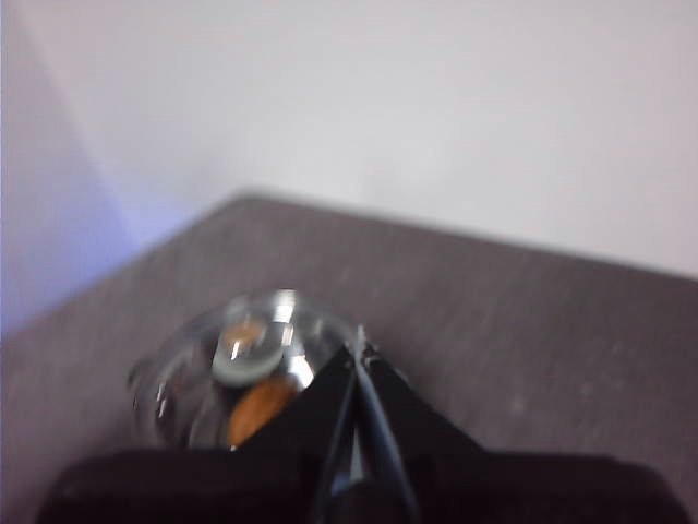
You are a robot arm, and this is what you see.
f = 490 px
Q1. For the log: distance between the potato at pixel (260, 407) and point (91, 293)?
[A] 55 cm [B] 38 cm [C] 26 cm
A1. [A] 55 cm

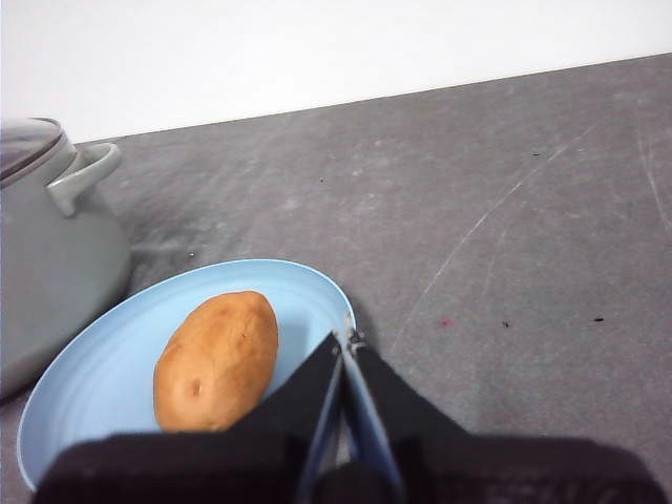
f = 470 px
Q2. For the log: distance between the potato at pixel (216, 360) and point (654, 360)?
[A] 39 cm [B] 14 cm [C] 8 cm [D] 23 cm
A2. [D] 23 cm

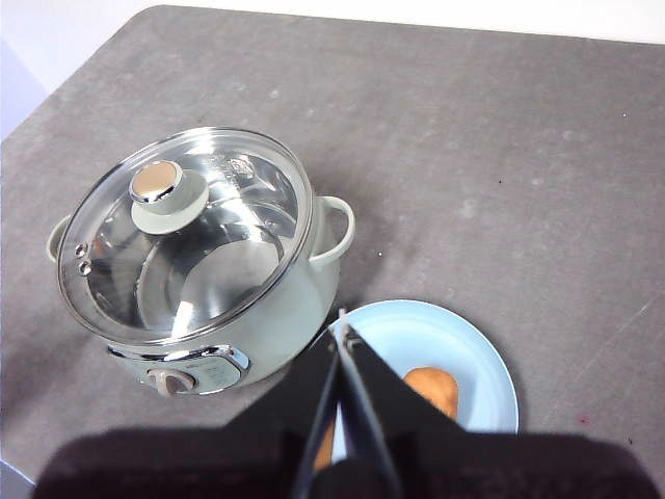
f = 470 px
Q3. For the log: distance between point (587, 31) and the plate at pixel (468, 358)?
[A] 36 cm [B] 73 cm [C] 51 cm
A3. [C] 51 cm

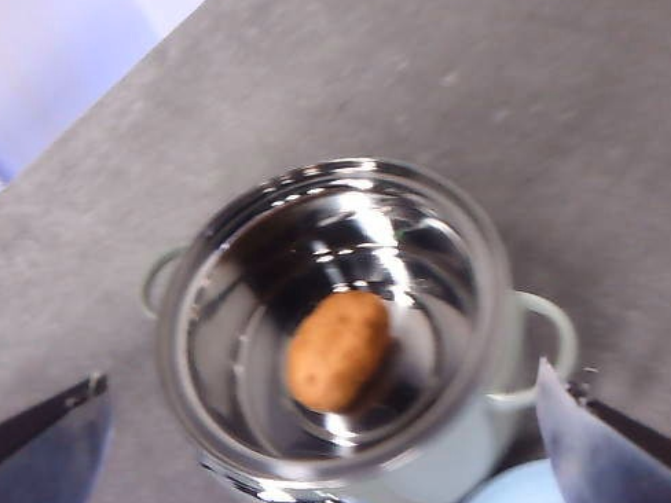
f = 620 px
Q4. For the log: distance between the steamer at pixel (173, 342) and the potato at pixel (338, 348)?
[A] 22 cm [B] 11 cm
A4. [B] 11 cm

